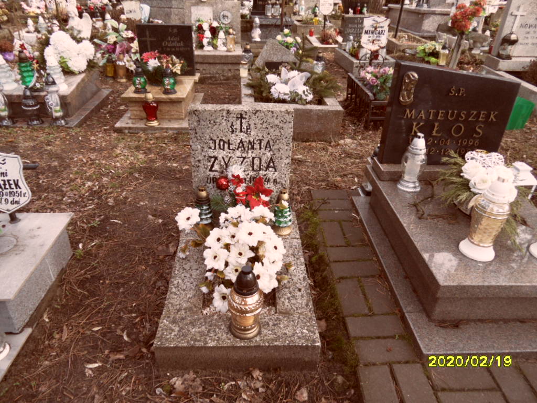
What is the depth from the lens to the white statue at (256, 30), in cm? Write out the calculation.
Edge pixels: (256, 16), (256, 41)
Physical span across the line of sight ≈ 33.4 cm
Span in pixels = 41 − 16 = 25 px
Focal length ≈ 370 px
Distance = focal length × physical span ÷ span in pixels = 370 × 33.4 ÷ 25 = 494.3 cm
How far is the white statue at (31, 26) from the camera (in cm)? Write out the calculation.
Edge pixels: (30, 17), (31, 32)
Physical span across the line of sight ≈ 19.6 cm
Span in pixels = √((31 − 30)² + (32 − 17)²) = 15 px
Distance = focal length × physical span ÷ span in pixels = 370 × 19.6 ÷ 15 = 483.5 cm
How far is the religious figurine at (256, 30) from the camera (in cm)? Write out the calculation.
Edge pixels: (256, 16), (256, 41)
Physical span across the line of sight ≈ 33.4 cm
Span in pixels = 41 − 16 = 25 px
Distance = focal length × physical span ÷ span in pixels = 370 × 33.4 ÷ 25 = 494.3 cm
